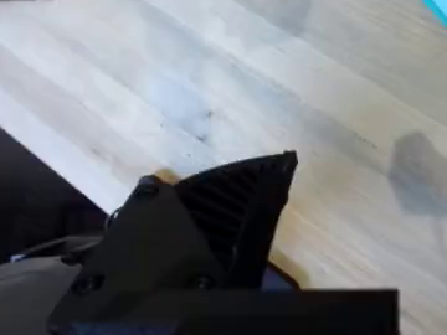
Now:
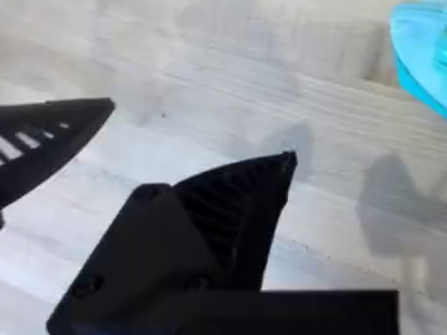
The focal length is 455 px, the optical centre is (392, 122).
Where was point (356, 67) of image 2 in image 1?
out of view
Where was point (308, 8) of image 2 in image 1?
out of view
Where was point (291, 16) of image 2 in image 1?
out of view
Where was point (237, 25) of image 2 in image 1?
out of view
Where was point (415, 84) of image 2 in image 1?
out of view
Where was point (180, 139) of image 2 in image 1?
out of view
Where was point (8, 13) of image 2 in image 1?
out of view
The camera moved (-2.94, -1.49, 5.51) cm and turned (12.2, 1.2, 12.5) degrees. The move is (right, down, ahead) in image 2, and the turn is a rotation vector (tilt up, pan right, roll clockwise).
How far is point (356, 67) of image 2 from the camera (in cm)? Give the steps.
Same point in image 1: out of view, so can't triangulate
Estimated depth ≈ 35.8 cm
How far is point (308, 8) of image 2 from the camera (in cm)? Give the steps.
Same point in image 1: out of view, so can't triangulate
Estimated depth ≈ 37.5 cm
